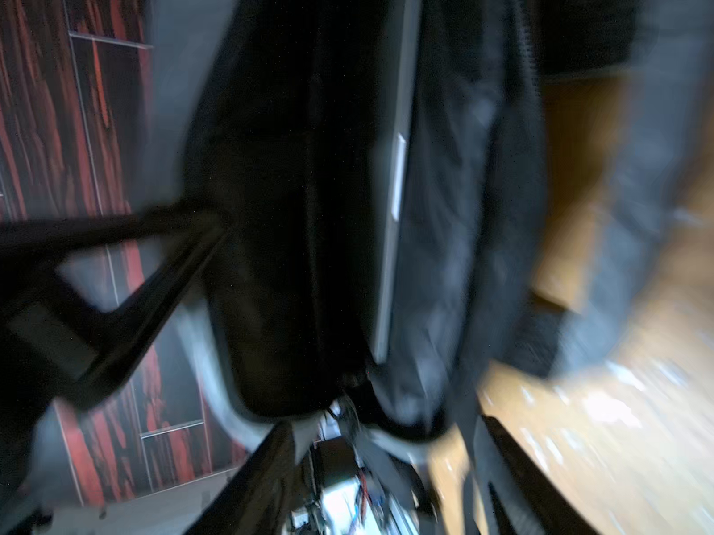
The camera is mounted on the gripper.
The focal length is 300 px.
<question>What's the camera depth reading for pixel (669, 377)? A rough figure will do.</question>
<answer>10 cm</answer>
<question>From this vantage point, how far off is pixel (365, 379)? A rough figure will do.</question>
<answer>25 cm</answer>
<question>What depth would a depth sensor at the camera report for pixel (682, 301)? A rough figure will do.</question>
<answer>10 cm</answer>
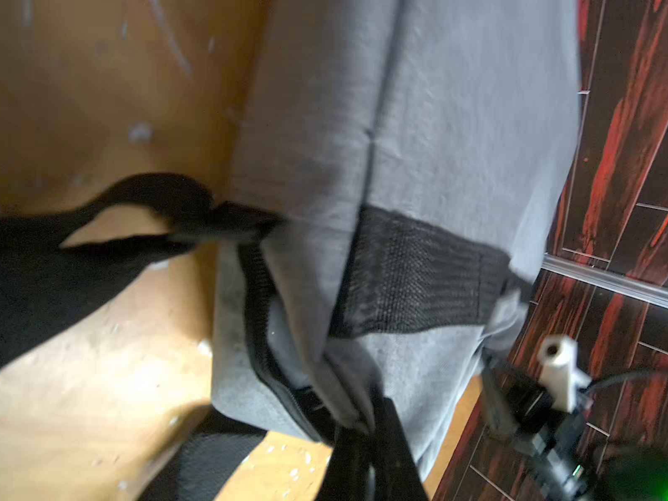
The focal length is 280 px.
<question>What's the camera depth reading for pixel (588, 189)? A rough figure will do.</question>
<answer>55 cm</answer>
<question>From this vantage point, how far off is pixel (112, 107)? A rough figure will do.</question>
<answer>10 cm</answer>
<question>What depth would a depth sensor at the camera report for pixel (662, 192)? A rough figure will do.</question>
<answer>45 cm</answer>
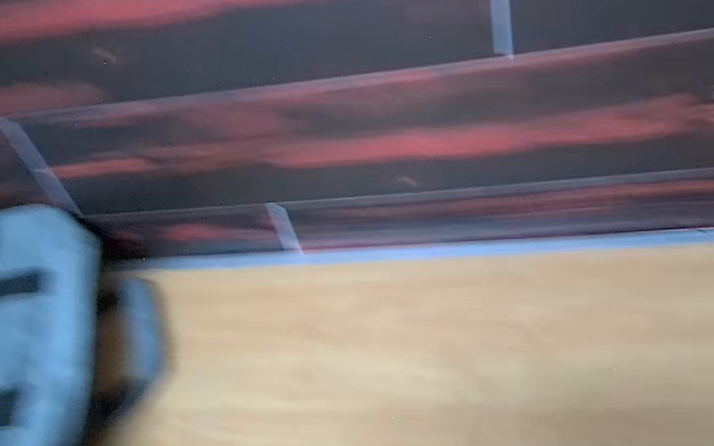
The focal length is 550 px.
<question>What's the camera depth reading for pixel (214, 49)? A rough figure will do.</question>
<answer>45 cm</answer>
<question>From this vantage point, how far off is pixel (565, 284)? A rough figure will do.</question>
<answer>44 cm</answer>
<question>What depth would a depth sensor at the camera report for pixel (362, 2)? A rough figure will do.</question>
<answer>40 cm</answer>
